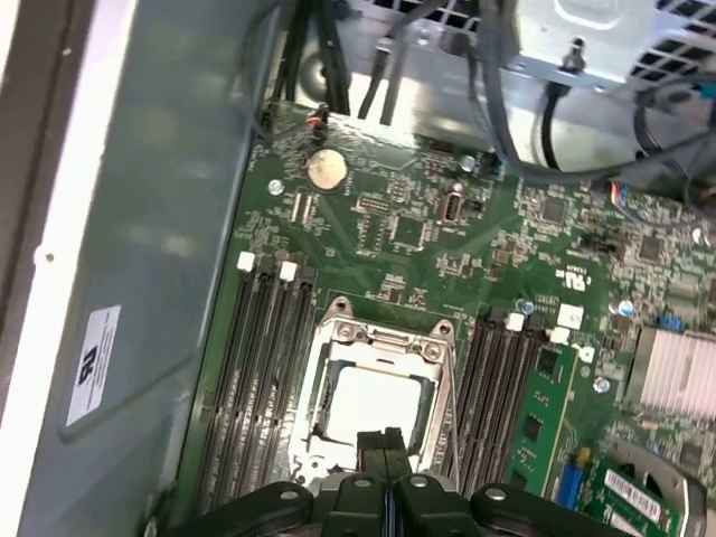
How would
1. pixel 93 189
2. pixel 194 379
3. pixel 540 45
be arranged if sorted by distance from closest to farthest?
pixel 93 189
pixel 540 45
pixel 194 379

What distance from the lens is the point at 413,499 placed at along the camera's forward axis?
10.0 cm

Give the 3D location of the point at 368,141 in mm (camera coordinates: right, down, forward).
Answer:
(7, -68, 230)

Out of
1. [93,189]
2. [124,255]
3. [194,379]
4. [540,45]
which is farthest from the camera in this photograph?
[194,379]

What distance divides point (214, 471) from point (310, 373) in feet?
0.234

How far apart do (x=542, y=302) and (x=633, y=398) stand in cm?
7.1

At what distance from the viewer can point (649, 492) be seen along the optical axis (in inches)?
7.33

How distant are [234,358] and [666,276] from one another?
9.31 inches

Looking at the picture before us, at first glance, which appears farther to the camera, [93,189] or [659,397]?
[659,397]

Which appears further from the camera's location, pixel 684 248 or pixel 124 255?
pixel 684 248

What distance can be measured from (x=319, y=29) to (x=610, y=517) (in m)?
0.283

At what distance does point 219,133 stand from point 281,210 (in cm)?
5.7

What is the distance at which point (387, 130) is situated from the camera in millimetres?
231

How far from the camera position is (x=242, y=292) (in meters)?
0.224

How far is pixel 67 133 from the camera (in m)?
0.077

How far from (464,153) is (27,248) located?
20.3cm

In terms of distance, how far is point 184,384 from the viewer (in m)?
0.210

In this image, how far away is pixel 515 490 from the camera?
10.5 centimetres

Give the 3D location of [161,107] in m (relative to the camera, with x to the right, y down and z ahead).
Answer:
(-0.054, -0.046, 0.123)

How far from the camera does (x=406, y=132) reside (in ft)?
0.760

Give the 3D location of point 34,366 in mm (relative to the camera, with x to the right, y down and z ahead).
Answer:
(-57, 16, 78)

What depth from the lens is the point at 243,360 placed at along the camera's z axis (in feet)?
0.745

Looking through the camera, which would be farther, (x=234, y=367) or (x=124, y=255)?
(x=234, y=367)
